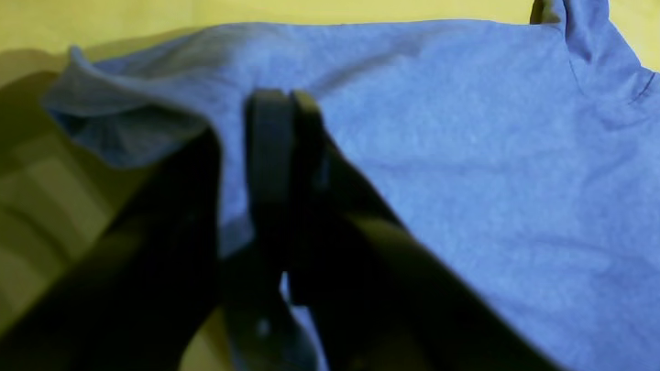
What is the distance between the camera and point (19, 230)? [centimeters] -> 15.7 centimeters.
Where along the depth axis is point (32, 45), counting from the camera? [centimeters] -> 16.9 centimeters.
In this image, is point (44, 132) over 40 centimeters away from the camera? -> No.
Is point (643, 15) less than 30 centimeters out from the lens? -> No.
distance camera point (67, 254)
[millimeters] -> 165 millimeters.
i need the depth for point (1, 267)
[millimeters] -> 152 millimeters.
